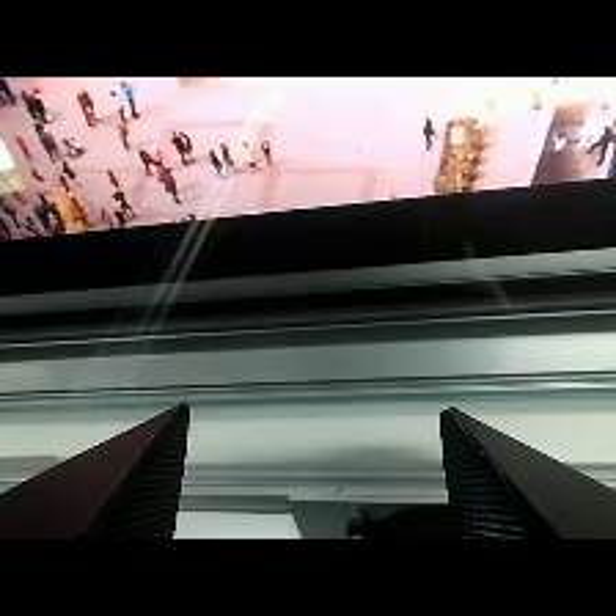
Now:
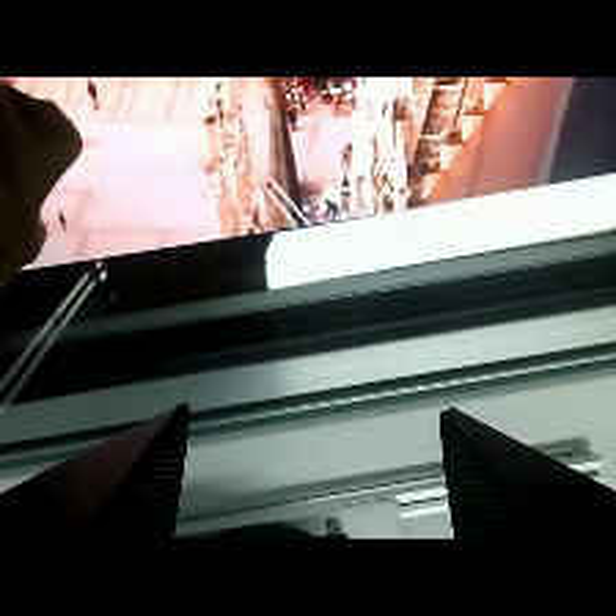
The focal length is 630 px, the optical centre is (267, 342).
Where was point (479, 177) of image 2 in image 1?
out of view
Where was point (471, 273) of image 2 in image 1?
out of view
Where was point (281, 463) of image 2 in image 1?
hidden
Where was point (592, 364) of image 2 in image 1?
out of view
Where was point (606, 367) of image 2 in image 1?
out of view
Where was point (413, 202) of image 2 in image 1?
out of view
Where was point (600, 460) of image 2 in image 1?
out of view
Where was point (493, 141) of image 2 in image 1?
out of view
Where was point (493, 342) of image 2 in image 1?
out of view
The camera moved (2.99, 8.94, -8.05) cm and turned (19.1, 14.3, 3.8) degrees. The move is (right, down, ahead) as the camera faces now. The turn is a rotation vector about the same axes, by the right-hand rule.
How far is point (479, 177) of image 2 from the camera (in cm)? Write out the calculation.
Match in image 1: out of view, so can't triangulate
Depth by eye: about 36.4 cm
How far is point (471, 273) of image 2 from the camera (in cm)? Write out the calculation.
Match in image 1: out of view, so can't triangulate
Depth by eye: about 38.7 cm
